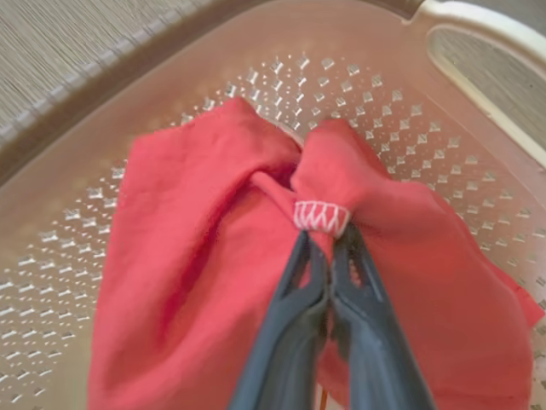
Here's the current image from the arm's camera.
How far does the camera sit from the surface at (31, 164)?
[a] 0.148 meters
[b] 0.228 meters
a
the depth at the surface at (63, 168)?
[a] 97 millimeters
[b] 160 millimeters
b
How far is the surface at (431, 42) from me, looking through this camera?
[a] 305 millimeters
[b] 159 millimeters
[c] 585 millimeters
b
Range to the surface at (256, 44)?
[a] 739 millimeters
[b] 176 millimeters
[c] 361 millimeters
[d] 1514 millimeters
b
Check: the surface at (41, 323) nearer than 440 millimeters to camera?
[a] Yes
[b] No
a
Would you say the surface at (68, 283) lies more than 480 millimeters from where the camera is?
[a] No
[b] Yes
a
